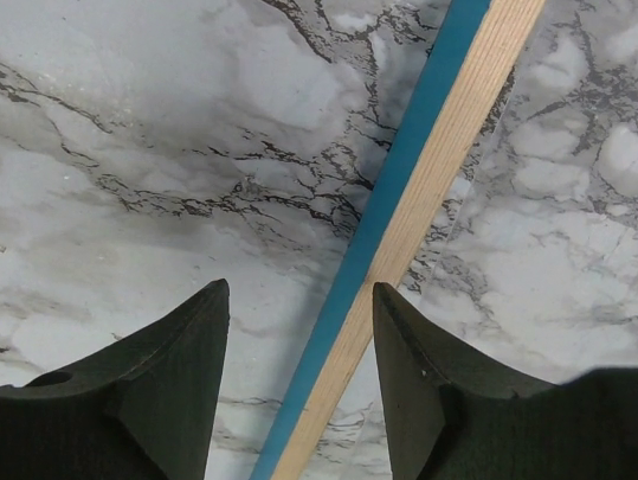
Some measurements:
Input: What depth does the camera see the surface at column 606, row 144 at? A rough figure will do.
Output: 0.17 m.
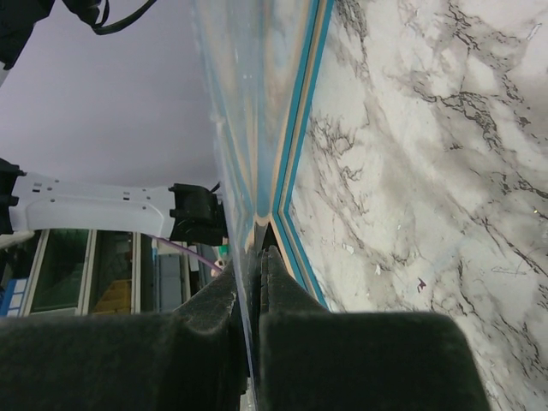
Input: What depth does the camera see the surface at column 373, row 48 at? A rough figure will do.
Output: 0.23 m.
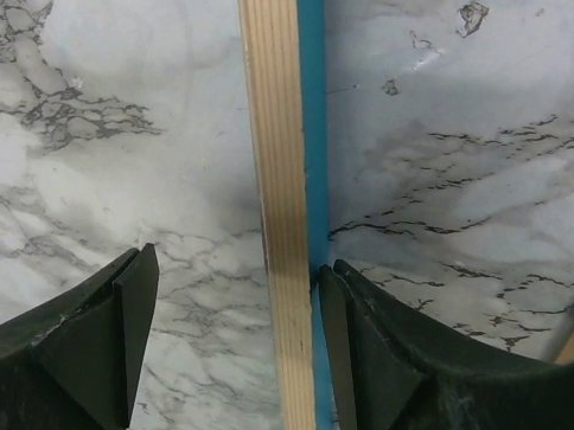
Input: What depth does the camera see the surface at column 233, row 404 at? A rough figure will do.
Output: 0.22 m.
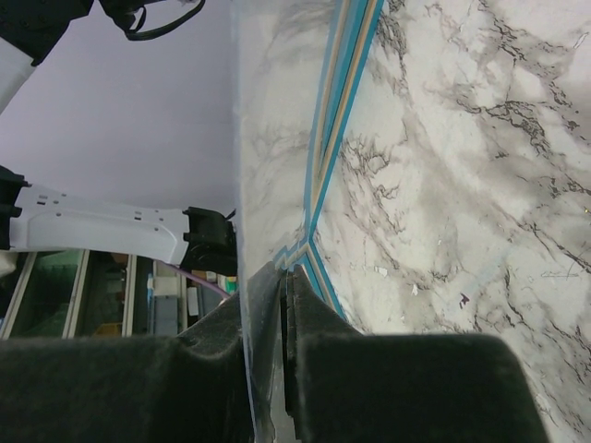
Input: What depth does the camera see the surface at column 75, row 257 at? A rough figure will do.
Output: 2.61 m.
